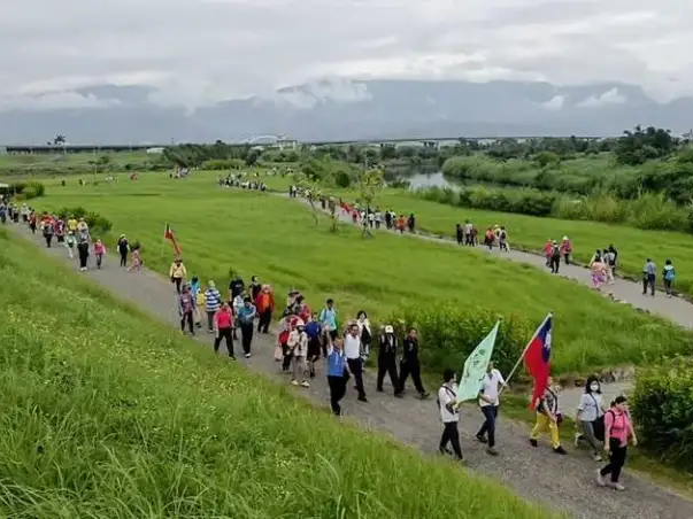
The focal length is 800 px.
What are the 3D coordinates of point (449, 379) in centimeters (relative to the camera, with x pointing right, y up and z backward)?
(160, -186, -1231)

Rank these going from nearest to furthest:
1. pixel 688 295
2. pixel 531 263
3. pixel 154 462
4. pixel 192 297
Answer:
pixel 154 462 < pixel 192 297 < pixel 688 295 < pixel 531 263

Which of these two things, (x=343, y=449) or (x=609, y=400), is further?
(x=609, y=400)

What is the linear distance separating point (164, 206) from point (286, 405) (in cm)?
5189

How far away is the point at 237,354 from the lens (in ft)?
61.1

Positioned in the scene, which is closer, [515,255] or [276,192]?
[515,255]

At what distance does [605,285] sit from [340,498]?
25.7 metres

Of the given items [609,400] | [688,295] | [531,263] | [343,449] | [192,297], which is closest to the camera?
[343,449]

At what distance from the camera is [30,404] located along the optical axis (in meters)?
6.75

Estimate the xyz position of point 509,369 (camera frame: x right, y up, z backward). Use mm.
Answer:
(3703, -2490, -18021)

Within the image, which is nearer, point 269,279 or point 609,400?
point 609,400

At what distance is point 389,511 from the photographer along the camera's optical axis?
6.07 m

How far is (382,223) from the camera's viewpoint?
53425 millimetres

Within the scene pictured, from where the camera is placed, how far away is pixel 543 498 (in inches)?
448

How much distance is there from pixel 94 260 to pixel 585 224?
3303 cm

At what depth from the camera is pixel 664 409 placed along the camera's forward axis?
13.5 metres

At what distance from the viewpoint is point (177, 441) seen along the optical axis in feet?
22.4

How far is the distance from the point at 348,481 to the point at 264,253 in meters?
30.5

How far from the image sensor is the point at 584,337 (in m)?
21.5

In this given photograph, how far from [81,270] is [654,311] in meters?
19.9

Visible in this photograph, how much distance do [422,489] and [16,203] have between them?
55.6 meters

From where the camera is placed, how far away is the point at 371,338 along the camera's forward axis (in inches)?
773

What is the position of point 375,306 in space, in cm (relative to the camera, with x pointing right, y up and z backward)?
(90, -146, -2499)
